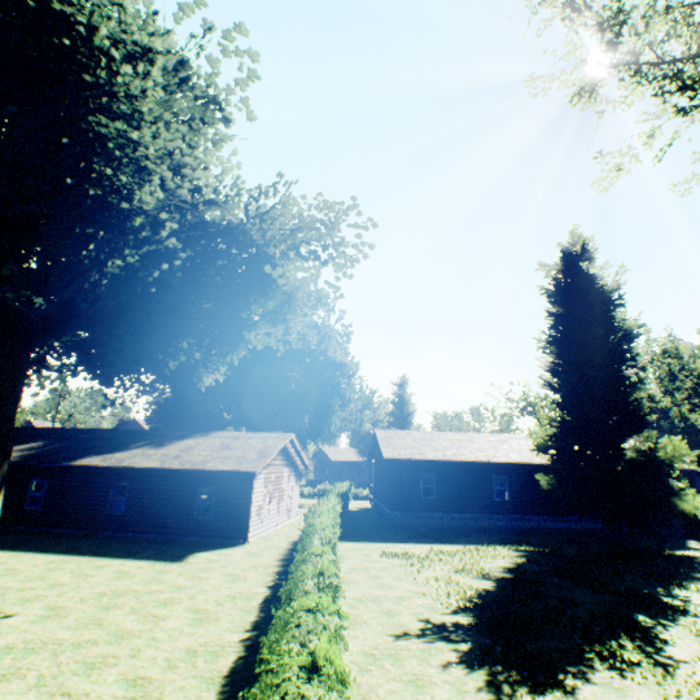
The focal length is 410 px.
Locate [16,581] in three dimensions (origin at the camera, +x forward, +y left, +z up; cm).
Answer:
(1440, 1118, -770)

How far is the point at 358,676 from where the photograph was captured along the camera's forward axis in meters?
8.90

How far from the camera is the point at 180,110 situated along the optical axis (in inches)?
622

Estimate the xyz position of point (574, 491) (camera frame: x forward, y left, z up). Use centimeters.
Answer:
(2540, -1346, -841)

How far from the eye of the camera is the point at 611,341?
27.5 m

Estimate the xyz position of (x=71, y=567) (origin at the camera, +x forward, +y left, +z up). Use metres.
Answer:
(16.39, 10.62, -8.24)

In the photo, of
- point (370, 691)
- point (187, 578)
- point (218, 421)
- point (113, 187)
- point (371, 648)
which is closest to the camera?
point (370, 691)

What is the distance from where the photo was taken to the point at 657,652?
10501mm

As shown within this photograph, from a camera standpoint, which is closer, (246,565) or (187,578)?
(187,578)

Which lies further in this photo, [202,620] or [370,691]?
[202,620]

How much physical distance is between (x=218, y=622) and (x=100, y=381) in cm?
1238

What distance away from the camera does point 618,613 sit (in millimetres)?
12851

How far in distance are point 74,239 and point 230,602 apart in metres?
12.4

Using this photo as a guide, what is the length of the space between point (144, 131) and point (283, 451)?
20.0 metres

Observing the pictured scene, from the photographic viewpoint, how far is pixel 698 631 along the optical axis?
39.1ft

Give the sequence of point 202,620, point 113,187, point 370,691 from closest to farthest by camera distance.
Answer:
point 370,691 < point 202,620 < point 113,187

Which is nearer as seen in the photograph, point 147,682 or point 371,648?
point 147,682

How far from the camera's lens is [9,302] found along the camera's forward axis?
1814 cm

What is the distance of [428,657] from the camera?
32.2ft

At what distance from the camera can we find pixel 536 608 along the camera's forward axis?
44.0ft

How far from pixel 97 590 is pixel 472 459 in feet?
71.6

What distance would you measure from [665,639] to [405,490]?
59.9ft

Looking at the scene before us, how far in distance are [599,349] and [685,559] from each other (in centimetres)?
1144
